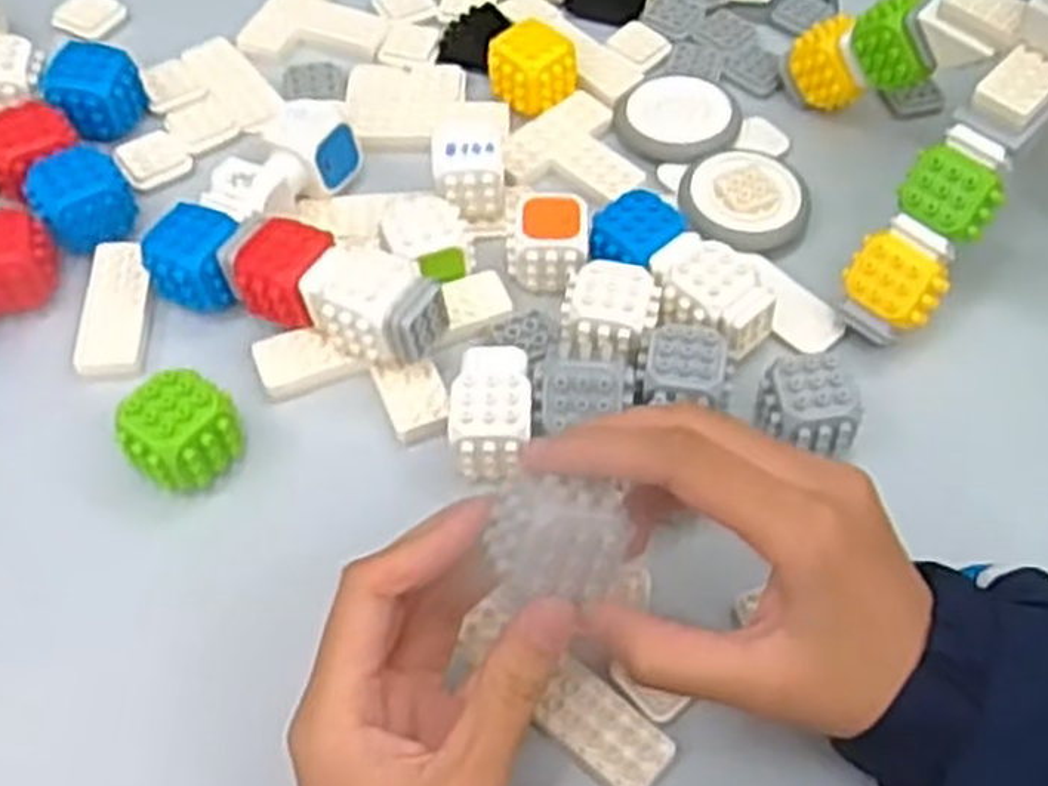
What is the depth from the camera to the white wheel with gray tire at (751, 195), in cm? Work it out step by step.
Edges: (678, 200), (809, 200)
Real size across the view ≈ 5.9 cm
Size in the image = 809 − 678 = 131 px
Focal length ≈ 1180 px
Depth = focal length × real size ÷ size in the image = 1180 × 5.9 ÷ 131 = 53.1 cm
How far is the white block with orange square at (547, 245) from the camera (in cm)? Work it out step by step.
Edges: (548, 192), (548, 296)
Real size across the view ≈ 4.3 cm
Size in the image = 296 − 192 = 104 px
Depth = focal length × real size ÷ size in the image = 1180 × 4.3 ÷ 104 = 48.8 cm
